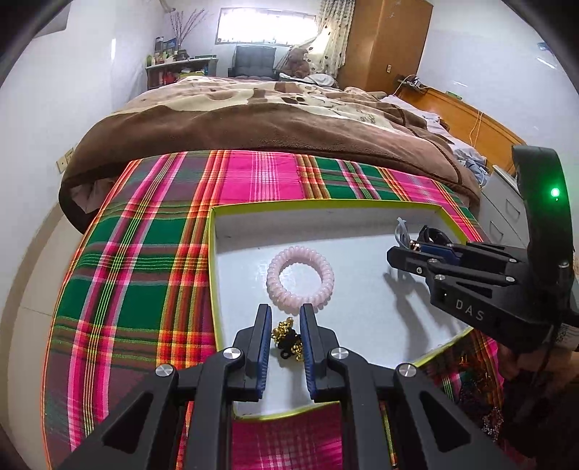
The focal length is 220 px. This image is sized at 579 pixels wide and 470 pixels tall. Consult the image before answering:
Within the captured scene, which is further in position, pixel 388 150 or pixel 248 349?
pixel 388 150

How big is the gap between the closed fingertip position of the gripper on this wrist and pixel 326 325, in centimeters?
3.8

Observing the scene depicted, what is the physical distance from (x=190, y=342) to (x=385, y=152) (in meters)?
0.740

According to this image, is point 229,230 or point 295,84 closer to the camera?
point 229,230

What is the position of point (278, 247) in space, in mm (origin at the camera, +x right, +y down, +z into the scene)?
(-7, -5, 192)

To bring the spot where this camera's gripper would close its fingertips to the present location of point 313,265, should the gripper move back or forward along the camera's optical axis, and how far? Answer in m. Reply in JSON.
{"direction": "forward", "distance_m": 0.049}

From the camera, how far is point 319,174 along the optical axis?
0.290 metres

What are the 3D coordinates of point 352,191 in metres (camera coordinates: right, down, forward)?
(0.086, -0.081, 0.276)

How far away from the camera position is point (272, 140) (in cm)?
55.8

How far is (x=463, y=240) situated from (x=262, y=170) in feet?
0.900

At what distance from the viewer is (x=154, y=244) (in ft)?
0.571

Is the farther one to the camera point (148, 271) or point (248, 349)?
point (148, 271)

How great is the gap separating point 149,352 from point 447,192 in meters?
0.517

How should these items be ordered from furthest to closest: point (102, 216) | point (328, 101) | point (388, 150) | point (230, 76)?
point (230, 76)
point (328, 101)
point (388, 150)
point (102, 216)

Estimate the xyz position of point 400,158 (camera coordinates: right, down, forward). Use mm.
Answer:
(380, -317, 630)

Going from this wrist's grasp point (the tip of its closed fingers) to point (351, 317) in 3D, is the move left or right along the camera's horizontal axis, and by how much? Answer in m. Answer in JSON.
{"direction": "right", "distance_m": 0.048}

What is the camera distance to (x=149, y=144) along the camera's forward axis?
18.19 inches

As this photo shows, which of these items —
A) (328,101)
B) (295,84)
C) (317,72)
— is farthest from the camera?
(317,72)

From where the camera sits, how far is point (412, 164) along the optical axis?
25.23 inches

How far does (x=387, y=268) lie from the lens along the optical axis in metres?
0.194

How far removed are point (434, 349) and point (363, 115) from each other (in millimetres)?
1096

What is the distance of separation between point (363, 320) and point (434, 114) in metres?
1.940

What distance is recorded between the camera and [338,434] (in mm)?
101

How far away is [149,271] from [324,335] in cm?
14.4

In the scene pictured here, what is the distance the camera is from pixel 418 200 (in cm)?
30.1

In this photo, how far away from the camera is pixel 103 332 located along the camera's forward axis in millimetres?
114

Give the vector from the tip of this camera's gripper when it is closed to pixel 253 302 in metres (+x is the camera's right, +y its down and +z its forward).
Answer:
(-0.024, 0.000, 0.025)
